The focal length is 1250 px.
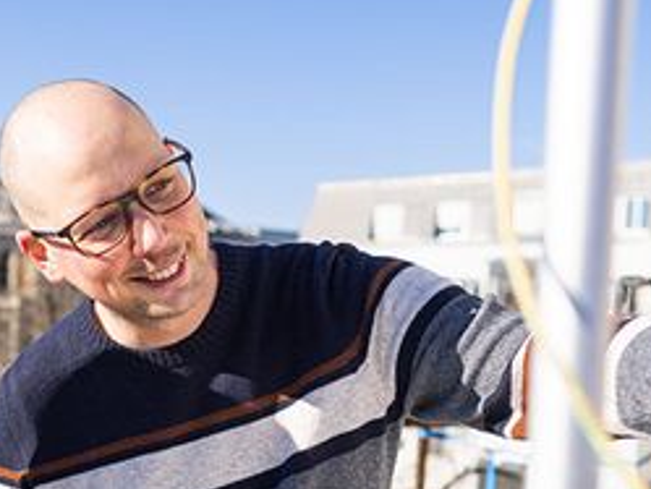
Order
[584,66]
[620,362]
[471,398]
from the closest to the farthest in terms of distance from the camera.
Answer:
[584,66]
[620,362]
[471,398]

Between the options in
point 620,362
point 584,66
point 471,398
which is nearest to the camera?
point 584,66

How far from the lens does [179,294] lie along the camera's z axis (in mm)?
1320

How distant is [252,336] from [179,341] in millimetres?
81

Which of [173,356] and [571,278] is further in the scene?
[173,356]

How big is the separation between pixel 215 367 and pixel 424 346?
0.22m

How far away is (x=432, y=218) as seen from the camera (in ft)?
131

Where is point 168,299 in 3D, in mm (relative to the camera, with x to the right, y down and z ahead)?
(-165, 57, 1315)

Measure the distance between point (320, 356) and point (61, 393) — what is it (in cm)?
29

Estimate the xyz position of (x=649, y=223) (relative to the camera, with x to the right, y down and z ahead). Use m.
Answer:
(9.00, -0.49, 37.79)

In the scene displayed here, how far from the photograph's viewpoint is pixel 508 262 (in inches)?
23.9

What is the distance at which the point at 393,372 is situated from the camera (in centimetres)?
139

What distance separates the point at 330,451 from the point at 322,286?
0.62 ft

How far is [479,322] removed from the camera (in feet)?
4.35

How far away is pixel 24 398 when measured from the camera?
1355 mm

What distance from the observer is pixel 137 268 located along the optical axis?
1.30 metres

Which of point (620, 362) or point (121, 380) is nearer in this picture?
point (620, 362)

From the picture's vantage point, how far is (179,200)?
1.31 meters

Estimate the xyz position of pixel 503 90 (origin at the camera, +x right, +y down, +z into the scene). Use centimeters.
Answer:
(9, -8, 66)

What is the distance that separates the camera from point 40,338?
1408 millimetres

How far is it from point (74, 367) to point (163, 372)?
0.33 feet

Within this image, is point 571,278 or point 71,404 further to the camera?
point 71,404

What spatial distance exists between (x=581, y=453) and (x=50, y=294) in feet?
138
